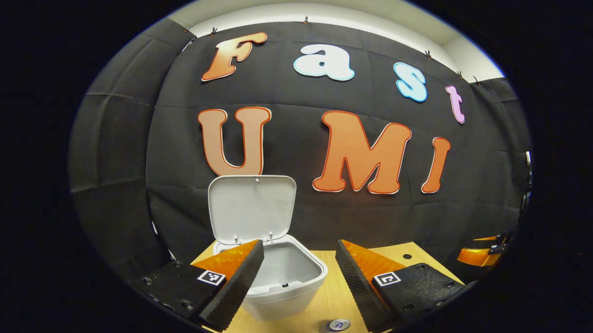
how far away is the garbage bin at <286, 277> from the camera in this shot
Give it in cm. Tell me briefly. Around 40 cm.
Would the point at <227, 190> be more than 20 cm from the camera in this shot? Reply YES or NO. YES
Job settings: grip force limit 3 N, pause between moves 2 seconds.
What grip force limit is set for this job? 3 N
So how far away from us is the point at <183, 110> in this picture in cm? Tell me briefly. 50 cm, roughly.
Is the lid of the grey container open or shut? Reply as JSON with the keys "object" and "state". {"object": "container lid", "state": "open"}
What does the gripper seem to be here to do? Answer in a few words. Use a small bin on a table
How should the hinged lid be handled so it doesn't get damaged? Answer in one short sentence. Move it gently by its free edge so the hinge isn't strained.
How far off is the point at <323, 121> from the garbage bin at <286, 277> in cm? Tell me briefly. Close to 63 cm.
